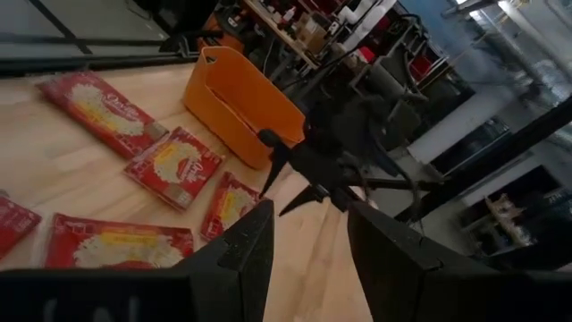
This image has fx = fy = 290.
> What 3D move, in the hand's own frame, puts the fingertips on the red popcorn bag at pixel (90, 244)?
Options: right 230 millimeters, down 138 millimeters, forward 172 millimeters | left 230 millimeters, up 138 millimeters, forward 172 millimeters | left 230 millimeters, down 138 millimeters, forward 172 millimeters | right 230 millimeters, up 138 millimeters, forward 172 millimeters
left 230 millimeters, down 138 millimeters, forward 172 millimeters
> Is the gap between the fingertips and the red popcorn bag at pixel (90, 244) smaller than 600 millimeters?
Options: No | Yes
Yes
